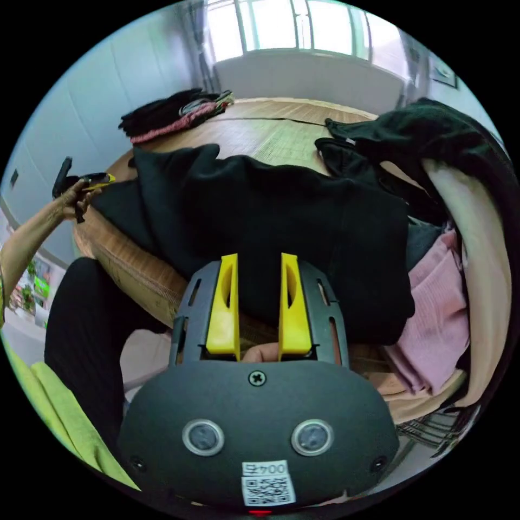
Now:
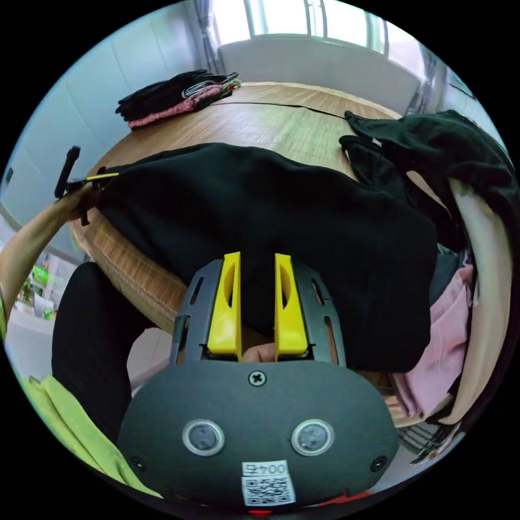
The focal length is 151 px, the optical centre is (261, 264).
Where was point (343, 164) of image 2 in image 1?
[317, 163]
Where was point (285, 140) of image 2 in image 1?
[266, 148]
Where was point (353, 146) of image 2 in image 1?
[326, 146]
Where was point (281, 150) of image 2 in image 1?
[262, 157]
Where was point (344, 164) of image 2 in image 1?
[317, 163]
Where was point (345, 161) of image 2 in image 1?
[319, 161]
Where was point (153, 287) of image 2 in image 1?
[147, 267]
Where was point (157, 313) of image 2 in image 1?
[149, 288]
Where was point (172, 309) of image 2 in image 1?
[161, 282]
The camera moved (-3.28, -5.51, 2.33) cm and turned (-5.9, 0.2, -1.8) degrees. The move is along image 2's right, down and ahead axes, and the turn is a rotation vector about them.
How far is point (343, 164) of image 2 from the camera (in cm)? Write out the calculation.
Same point in image 1: (317, 163)
Lens distortion: too large to triangulate
Depth ≈ 24.8 cm
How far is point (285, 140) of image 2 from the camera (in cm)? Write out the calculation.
Same point in image 1: (266, 148)
Lens distortion: too large to triangulate
Depth ≈ 28.2 cm
